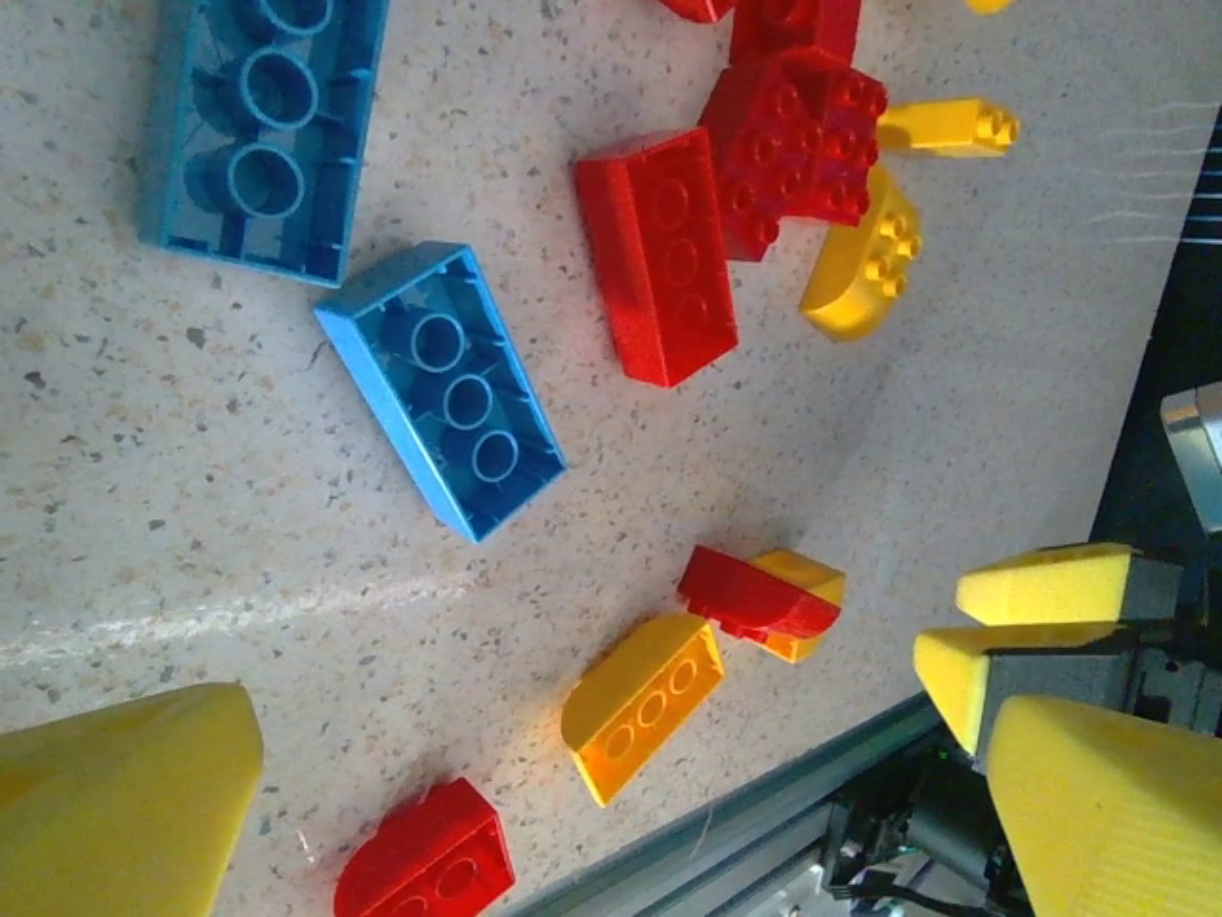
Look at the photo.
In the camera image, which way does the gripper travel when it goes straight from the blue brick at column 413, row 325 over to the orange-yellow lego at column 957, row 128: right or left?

right

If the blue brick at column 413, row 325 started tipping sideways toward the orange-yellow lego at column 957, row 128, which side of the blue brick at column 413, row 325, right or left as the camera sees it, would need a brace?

right

